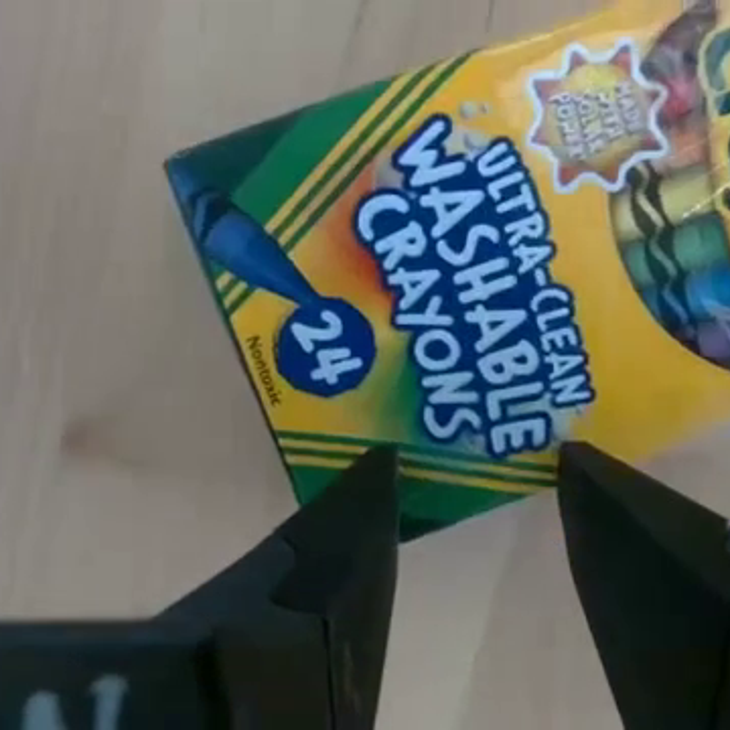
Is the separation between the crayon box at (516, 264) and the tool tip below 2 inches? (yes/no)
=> yes
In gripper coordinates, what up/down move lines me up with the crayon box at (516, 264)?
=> up 1.3 inches
